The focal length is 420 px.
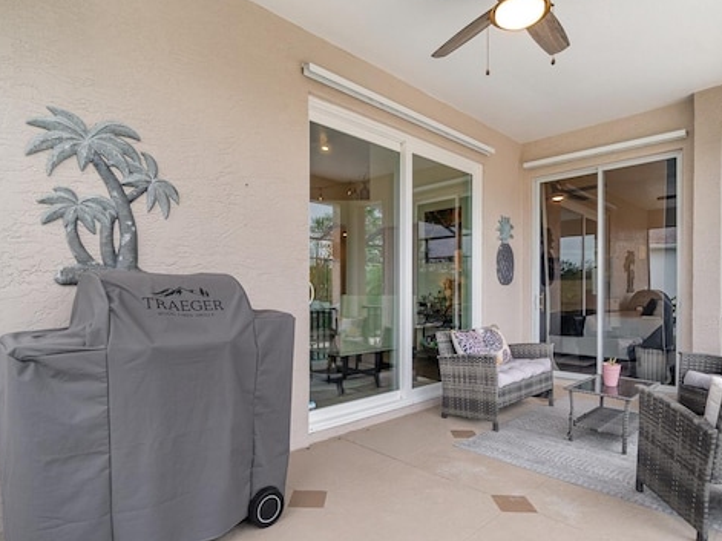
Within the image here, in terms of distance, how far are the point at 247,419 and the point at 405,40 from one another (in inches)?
121

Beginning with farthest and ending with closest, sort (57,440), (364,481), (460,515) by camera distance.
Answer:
(364,481) → (460,515) → (57,440)

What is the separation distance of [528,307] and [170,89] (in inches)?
193

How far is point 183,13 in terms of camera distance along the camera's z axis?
2.69m

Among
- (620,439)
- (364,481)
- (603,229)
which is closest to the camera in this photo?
(364,481)

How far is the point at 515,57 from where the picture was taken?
370 centimetres

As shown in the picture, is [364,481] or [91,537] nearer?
[91,537]

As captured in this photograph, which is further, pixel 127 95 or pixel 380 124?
pixel 380 124

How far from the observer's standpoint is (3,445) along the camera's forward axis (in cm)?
167

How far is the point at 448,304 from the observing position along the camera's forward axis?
4.83m

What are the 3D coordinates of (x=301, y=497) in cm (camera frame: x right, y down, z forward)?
(-34, 130, 238)

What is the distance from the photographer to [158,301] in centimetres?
187

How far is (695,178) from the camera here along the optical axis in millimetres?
4304

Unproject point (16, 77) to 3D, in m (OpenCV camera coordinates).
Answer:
(-1.68, -0.94, 2.12)

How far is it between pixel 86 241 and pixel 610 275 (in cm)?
536

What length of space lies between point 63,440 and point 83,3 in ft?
7.31

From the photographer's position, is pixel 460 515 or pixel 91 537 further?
pixel 460 515

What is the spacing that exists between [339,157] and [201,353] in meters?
2.47

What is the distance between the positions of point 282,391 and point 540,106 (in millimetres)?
4208

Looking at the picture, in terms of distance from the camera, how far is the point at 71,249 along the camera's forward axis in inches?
87.8

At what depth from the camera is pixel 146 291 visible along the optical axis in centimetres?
188

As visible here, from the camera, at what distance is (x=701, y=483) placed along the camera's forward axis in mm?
1893

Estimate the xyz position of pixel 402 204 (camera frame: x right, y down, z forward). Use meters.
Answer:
(0.41, -0.65, 4.24)
